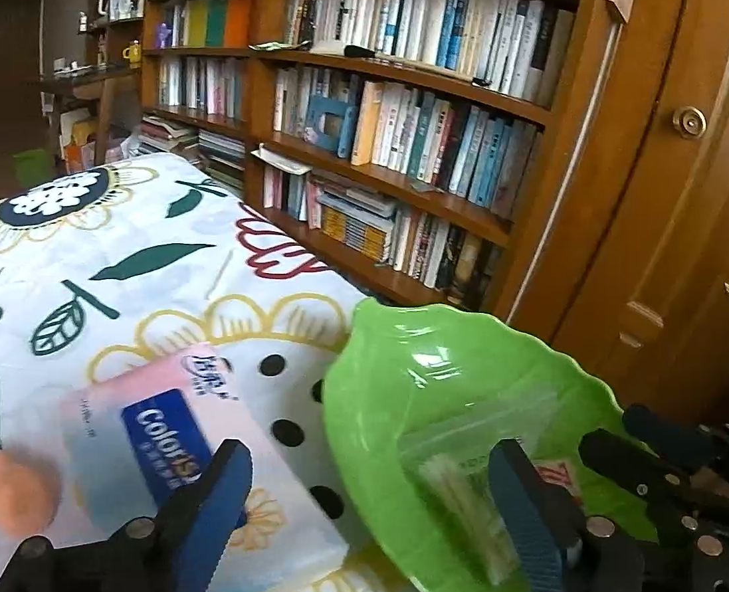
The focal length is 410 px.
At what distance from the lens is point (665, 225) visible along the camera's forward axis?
2.309 feet

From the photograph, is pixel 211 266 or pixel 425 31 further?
pixel 425 31

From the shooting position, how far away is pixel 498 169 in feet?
2.591

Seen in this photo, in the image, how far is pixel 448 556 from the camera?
16.8cm

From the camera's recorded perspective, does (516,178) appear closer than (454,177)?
Yes

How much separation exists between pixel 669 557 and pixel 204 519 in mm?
107

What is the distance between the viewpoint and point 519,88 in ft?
2.251

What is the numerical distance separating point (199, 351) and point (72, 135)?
2819 millimetres

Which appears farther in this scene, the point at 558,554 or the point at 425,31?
the point at 425,31

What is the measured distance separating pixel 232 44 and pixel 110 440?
4.413 feet

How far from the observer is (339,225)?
112.5 cm

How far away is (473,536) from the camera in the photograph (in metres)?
0.171

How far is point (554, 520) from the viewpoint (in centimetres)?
7.1

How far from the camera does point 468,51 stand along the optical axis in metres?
0.714

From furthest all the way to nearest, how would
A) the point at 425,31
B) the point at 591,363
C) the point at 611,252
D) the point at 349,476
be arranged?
the point at 591,363
the point at 611,252
the point at 425,31
the point at 349,476

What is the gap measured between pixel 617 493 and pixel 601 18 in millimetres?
753

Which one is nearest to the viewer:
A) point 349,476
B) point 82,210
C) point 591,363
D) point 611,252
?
point 349,476

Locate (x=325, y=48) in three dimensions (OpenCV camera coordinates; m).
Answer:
(-0.094, -0.599, 0.858)

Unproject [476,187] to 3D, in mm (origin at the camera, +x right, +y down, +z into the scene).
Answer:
(237, -236, 840)

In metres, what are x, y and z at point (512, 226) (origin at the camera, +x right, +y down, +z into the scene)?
(0.296, -0.144, 0.786)

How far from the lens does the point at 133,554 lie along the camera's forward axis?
0.194 feet

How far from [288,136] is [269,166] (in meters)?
0.144

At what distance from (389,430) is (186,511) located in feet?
0.523
